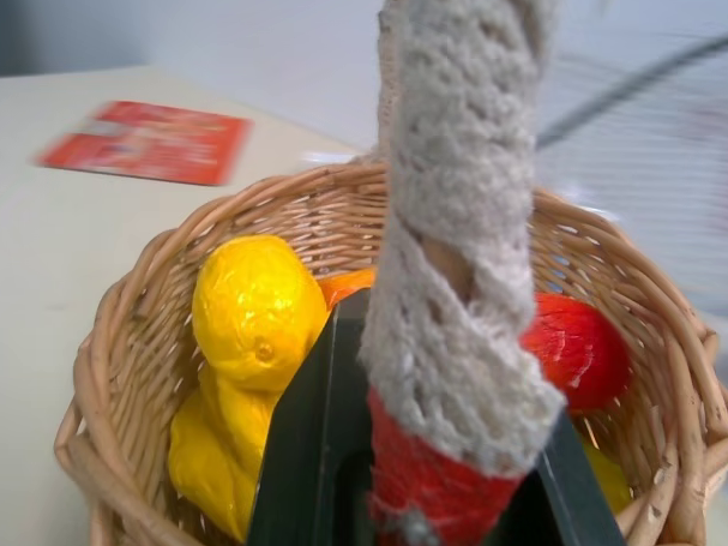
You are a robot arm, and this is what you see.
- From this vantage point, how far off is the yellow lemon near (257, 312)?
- Roughly 16 cm.
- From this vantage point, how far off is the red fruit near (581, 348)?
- Roughly 17 cm.
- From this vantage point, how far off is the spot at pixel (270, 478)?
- Roughly 6 cm.
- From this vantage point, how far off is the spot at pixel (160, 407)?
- Roughly 18 cm.
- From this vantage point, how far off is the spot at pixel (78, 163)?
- Roughly 46 cm.
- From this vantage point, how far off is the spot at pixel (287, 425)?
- Roughly 7 cm.
